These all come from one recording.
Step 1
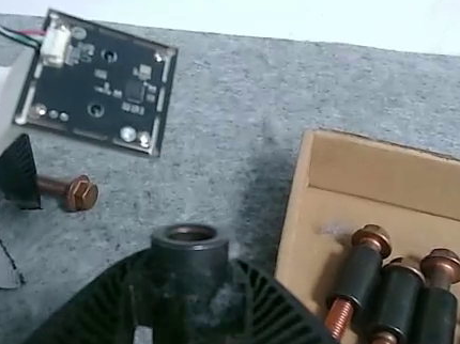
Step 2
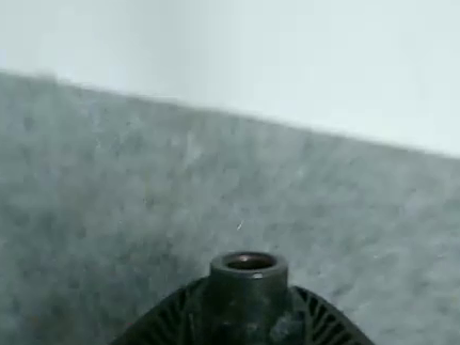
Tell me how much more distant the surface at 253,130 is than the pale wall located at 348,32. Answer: 4.5 cm
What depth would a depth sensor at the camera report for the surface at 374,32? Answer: 22.1 cm
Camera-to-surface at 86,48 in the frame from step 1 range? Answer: 13.6 cm
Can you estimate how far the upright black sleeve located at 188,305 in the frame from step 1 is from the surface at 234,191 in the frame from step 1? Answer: 17.8 cm
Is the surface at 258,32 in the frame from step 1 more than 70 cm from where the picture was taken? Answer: no
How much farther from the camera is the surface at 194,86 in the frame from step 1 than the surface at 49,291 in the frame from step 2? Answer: 16.5 cm
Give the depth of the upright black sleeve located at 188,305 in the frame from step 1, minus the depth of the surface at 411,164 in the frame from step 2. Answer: -14.7 cm
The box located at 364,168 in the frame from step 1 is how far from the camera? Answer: 27.4 cm
